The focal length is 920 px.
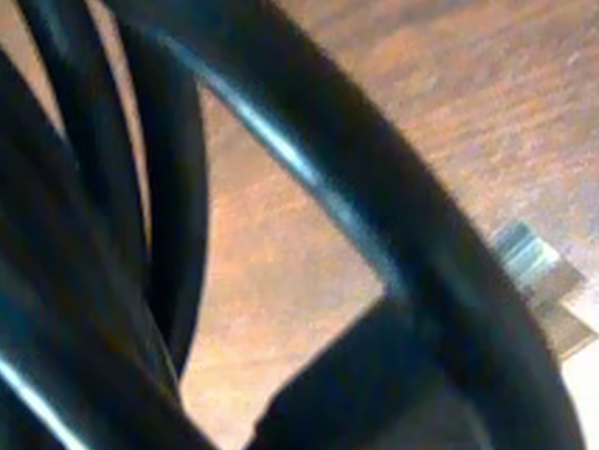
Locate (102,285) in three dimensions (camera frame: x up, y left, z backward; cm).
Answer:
(-0.6, 1.8, -8.2)

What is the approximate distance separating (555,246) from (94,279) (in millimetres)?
135

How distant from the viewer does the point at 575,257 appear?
19.5cm

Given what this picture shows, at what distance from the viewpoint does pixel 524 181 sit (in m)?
0.199

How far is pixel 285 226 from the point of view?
0.869 feet

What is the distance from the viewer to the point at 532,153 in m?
0.196

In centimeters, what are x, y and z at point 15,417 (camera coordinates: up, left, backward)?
(-1.7, 2.5, -7.6)

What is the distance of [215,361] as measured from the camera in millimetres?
314

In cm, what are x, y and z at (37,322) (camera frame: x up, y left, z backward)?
(-0.8, 2.1, -7.1)

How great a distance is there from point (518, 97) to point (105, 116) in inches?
4.77

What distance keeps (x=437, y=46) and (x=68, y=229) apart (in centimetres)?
14.1

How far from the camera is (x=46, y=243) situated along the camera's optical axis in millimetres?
78

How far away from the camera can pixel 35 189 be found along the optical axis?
3.14 inches

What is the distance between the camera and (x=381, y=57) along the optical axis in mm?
220

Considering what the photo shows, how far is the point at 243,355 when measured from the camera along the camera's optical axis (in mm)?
300

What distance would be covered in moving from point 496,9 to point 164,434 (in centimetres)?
14.4
